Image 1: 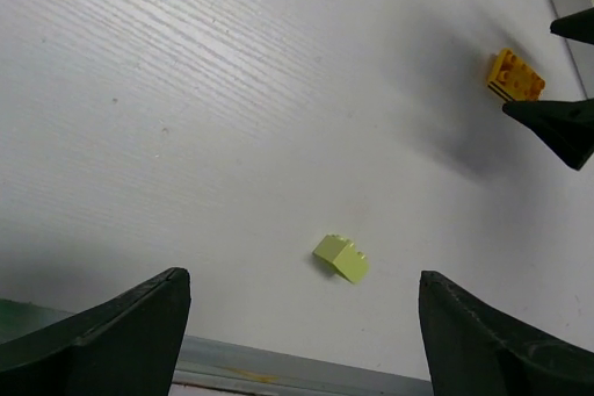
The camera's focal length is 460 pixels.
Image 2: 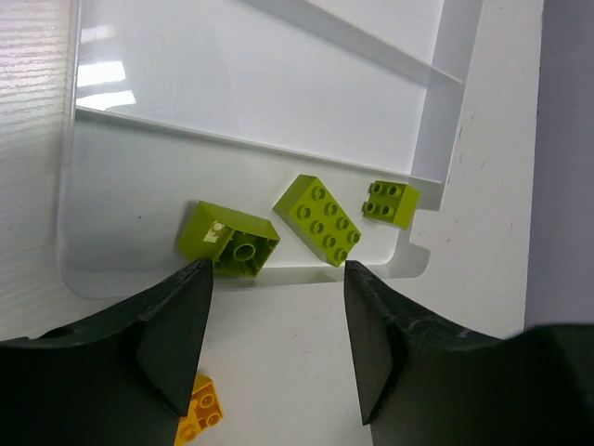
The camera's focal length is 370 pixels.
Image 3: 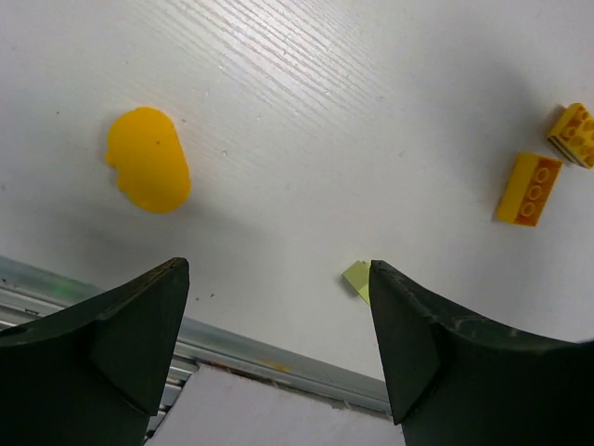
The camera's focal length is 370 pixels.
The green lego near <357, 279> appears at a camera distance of 0.308 metres.
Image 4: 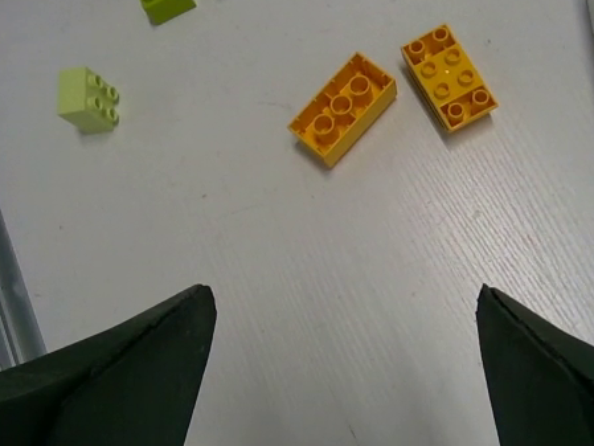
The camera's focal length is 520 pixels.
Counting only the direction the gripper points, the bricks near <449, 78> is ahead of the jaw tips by 0.187 metres.
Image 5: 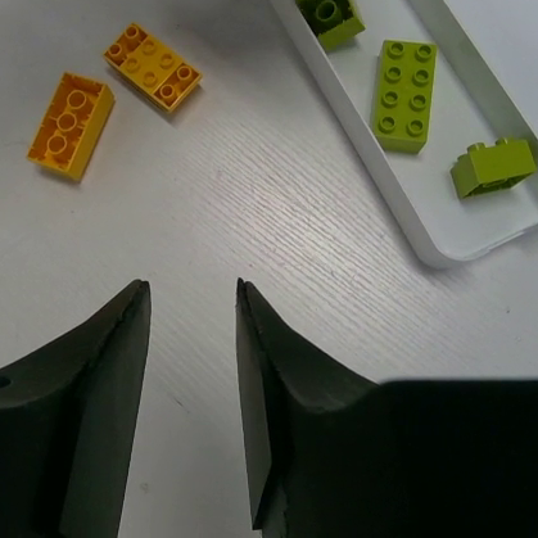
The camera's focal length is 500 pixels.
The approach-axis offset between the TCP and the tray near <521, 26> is 0.223 metres.
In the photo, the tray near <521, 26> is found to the right of the gripper.
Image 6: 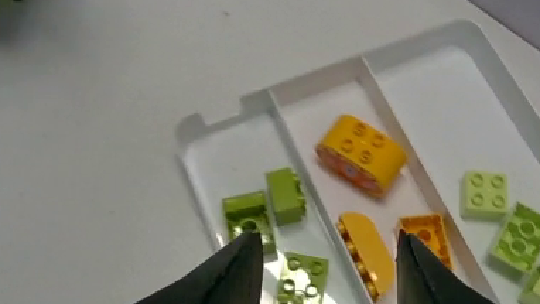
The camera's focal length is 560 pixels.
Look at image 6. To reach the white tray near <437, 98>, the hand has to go right.
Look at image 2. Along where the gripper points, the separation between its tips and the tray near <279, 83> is 0.131 metres.
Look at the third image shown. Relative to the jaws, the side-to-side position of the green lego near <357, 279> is 0.061 metres to the right.
